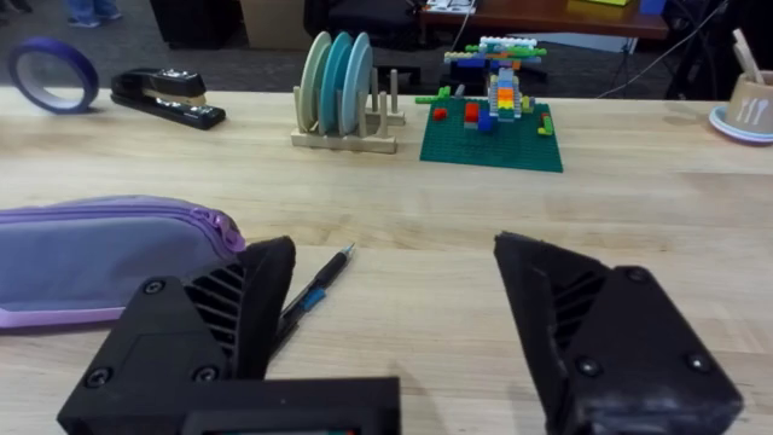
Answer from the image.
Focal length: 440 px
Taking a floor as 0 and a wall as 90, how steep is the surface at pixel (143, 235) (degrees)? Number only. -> 63
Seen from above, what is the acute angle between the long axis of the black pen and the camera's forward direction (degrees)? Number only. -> 31
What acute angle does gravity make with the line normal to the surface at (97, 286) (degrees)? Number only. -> 83
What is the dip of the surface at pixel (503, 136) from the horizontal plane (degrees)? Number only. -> 1
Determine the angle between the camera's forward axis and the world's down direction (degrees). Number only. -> 49
